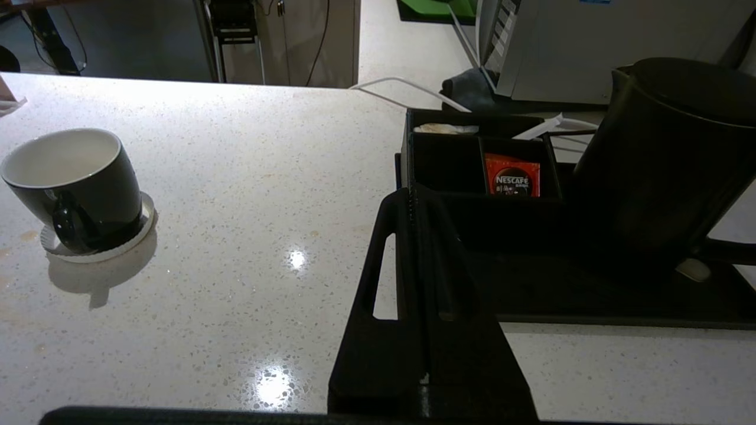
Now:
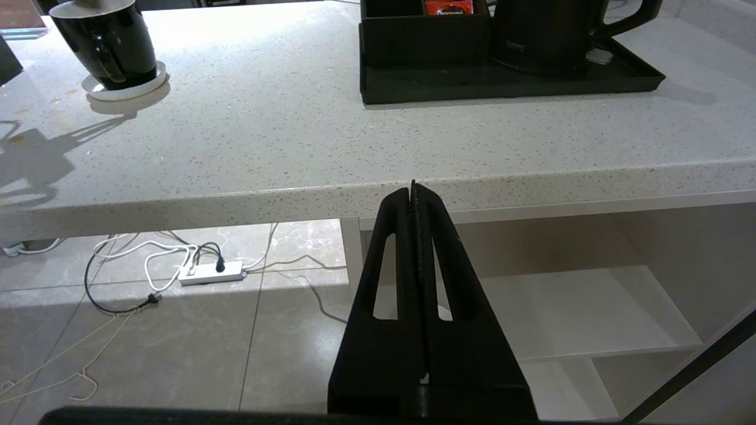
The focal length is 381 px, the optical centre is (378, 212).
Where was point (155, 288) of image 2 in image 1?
hidden
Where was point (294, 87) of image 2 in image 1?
[314, 263]
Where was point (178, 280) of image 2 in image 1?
hidden
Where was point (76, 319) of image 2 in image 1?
hidden
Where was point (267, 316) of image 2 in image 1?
hidden
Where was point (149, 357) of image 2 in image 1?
out of view
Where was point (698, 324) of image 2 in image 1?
out of view
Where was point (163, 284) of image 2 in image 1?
hidden
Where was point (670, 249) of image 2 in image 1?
out of view
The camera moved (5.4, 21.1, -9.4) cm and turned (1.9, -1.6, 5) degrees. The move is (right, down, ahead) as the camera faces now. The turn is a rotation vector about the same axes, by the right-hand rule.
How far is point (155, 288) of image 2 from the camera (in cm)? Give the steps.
Match in image 1: hidden, so can't triangulate
Depth by eye: about 125.5 cm
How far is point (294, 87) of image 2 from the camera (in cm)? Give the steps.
Match in image 1: (314, 263)
Lens distortion: small
Without the rotation = (314, 263) rotated by (-1.9, 1.6, -5) degrees = (330, 281)
Disparity in y = 281 - 87 = 194 px
Pixels from centre = 281 - 212 = 69 px
Depth = (focal length * move down - pixels from centre * move ahead) / disparity = (381 * 21.1 - 69 * (-9.4)) / 194 = (8039.1 - (-648.6)) / 194 = 8687.7 / 194 = 44.8 cm
